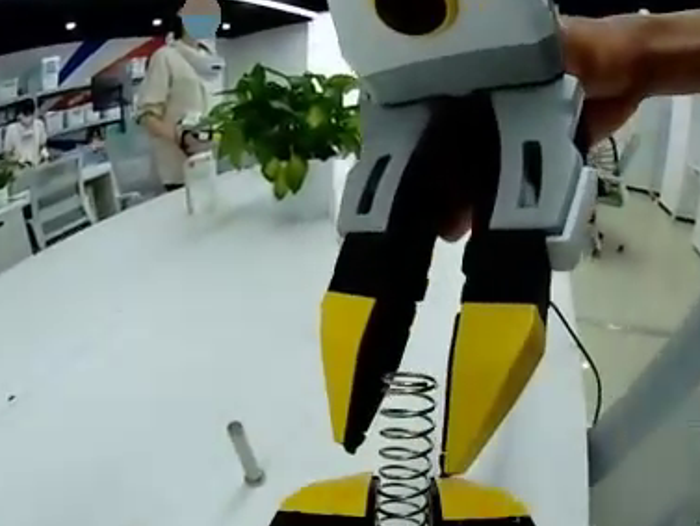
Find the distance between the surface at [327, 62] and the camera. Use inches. about 214.1 in
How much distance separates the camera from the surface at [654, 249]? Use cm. about 256.7 cm
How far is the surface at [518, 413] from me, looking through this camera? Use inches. about 11.7 in
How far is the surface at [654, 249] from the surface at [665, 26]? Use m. about 3.395 m
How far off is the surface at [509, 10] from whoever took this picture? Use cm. about 9.5 cm
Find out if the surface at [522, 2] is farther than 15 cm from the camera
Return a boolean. false
